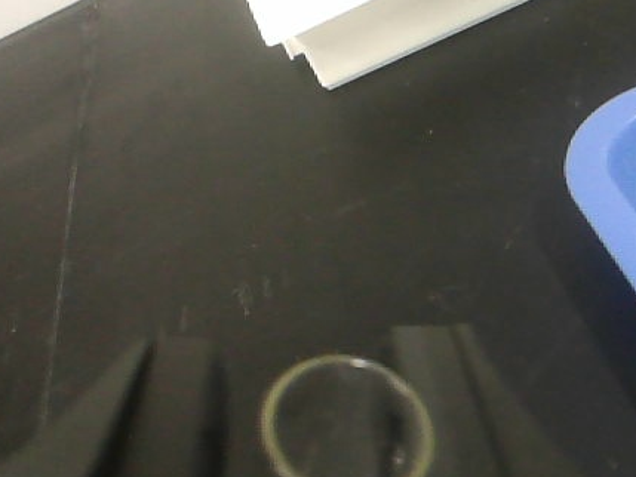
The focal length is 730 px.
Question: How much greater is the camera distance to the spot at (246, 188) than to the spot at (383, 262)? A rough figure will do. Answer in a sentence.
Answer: Along the viewing axis, the spot at (246, 188) lies beyond the spot at (383, 262) by 7 centimetres.

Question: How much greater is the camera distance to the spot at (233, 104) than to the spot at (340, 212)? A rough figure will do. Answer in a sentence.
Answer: Along the viewing axis, the spot at (233, 104) lies beyond the spot at (340, 212) by 9 centimetres.

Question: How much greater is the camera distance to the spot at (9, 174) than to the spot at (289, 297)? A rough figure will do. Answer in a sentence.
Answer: Along the viewing axis, the spot at (9, 174) lies beyond the spot at (289, 297) by 16 centimetres.

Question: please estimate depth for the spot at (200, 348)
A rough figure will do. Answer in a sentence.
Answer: The estimated depth of the spot at (200, 348) from the camera is 10 centimetres.

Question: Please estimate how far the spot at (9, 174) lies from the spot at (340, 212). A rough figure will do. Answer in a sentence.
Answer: The 3D distance between the spot at (9, 174) and the spot at (340, 212) comes to 26 centimetres.

